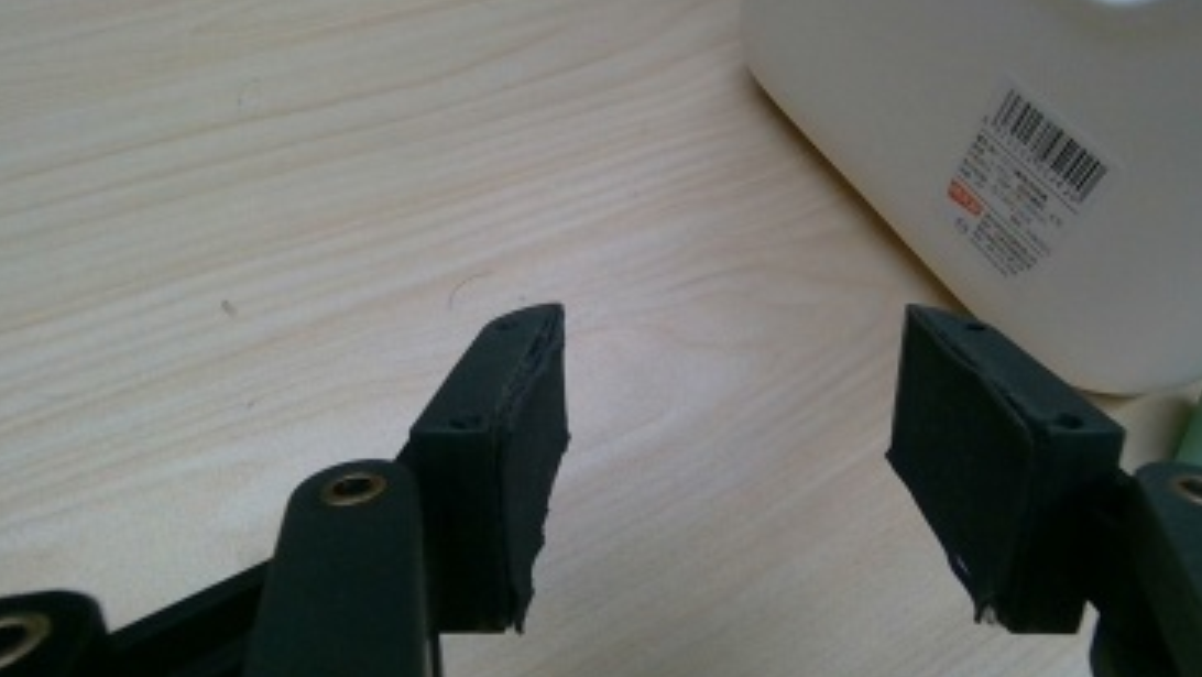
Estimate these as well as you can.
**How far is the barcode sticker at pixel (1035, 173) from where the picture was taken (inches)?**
5.5 in.

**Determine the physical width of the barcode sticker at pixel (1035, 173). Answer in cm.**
2.6 cm.

